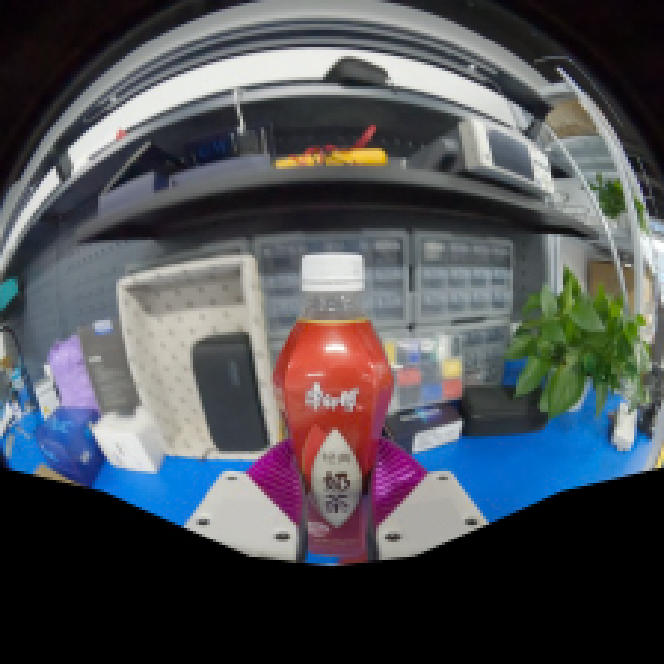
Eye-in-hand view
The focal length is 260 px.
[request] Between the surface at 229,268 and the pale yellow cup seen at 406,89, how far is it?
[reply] not found
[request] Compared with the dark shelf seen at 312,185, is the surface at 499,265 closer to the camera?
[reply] no
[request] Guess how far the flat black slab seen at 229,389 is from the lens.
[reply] 37.8 cm
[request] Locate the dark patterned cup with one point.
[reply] not in view
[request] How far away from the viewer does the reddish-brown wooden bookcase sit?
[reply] not visible
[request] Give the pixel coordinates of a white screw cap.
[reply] 333,277
